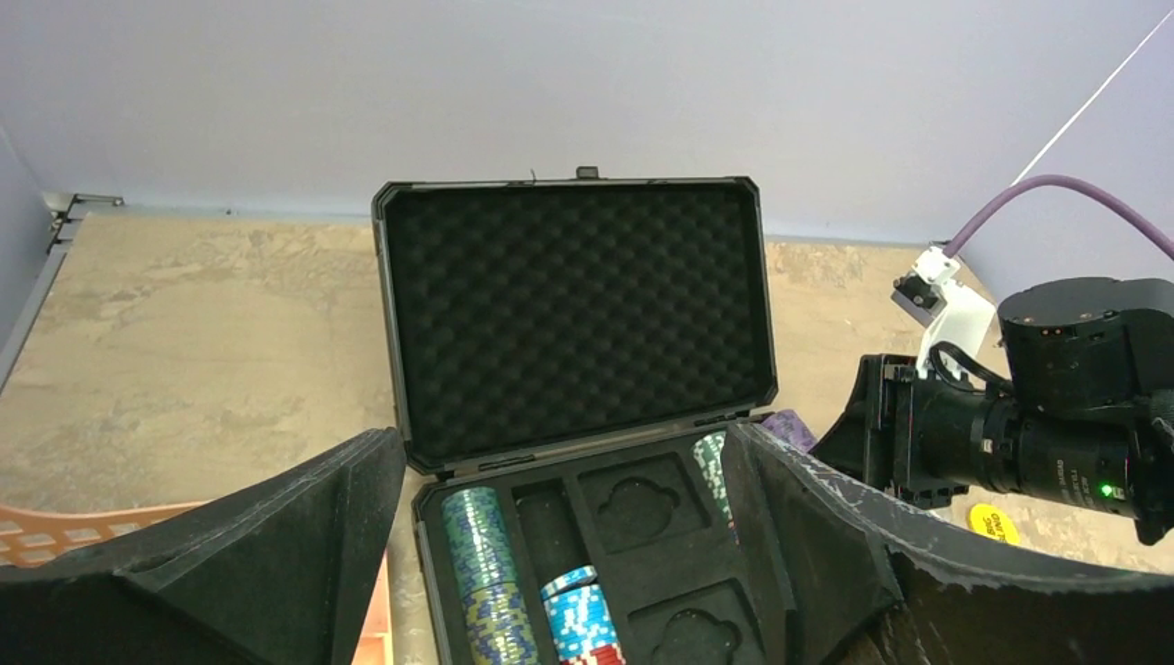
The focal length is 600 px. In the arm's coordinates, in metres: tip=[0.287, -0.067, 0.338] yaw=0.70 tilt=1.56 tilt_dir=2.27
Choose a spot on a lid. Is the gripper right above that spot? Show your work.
Lid: at (576, 301)
Spot straight below the gripper: below the picture
Gap right in the picture ≈ 0.044 m
Gap up in the picture ≈ 0.270 m
Picture right, in the arm's axes = (cos(yaw), sin(yaw)) = (cos(0.70), sin(0.70)) = (0.765, 0.644)
Picture up, in the arm's axes = (-sin(yaw), cos(yaw)) = (-0.644, 0.765)
Move = gap right × picture right + gap up × picture up = 0.044 × (0.765, 0.644) + 0.270 × (-0.644, 0.765) = (-0.140, 0.235) m
New position = tip + move = (0.287, -0.067) + (-0.140, 0.235) = (0.147, 0.168) m
Length of the move = √((-0.140)² + 0.235²) = 0.274 m
Lined up (within 0.02 m)? 0.274 ≥ 0.02, so no
